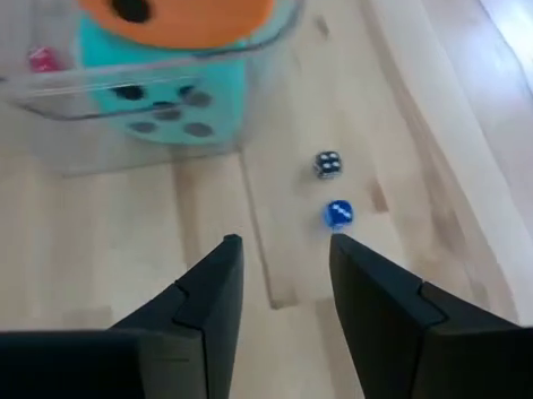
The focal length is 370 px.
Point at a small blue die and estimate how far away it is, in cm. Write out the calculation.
Pixel: (337, 216)
Edges: (324, 221), (351, 207)
Span in the image = √((351 - 324)² + (221 - 207)²) = 30 px
Physical span ≈ 1.8 cm
Distance = focal length × physical span / span in the image = 370 × 1.8 / 30 = 22.2 cm
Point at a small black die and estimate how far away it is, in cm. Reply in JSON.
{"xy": [327, 162], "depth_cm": 23.2}
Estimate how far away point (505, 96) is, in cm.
27.5
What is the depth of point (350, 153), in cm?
24.9
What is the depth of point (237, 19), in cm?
16.4
